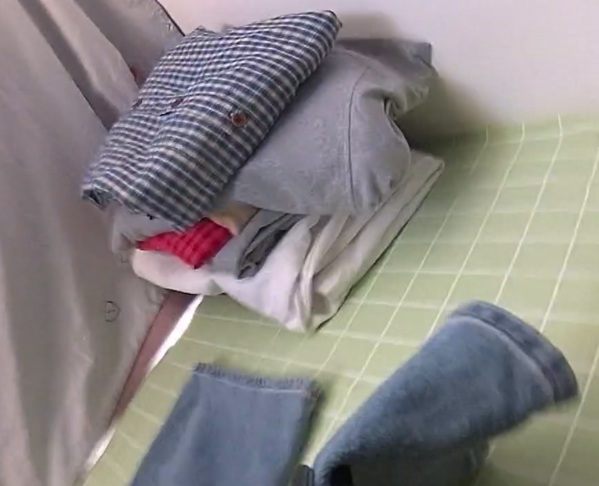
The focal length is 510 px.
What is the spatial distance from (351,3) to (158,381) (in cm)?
51.5

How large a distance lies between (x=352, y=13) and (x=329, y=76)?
11.1cm

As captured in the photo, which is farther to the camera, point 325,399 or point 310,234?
point 310,234

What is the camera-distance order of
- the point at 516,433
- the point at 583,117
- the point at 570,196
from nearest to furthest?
the point at 516,433
the point at 570,196
the point at 583,117

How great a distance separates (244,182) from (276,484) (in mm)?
258

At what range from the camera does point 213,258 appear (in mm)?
511

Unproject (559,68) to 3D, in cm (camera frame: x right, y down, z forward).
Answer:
(24.2, -18.0, 43.1)

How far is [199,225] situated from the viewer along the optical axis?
20.51 inches

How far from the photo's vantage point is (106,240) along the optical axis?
2.195 ft

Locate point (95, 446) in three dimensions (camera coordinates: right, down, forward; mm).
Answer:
(-284, 265, 622)

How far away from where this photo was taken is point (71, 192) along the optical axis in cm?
63.4

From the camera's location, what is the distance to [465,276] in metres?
0.409

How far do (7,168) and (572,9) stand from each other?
63.8 cm

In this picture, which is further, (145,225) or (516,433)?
(145,225)

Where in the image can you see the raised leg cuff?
(513, 346)

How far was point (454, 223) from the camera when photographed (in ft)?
1.545

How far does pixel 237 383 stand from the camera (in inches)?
19.12

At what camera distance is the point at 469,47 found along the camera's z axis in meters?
0.477
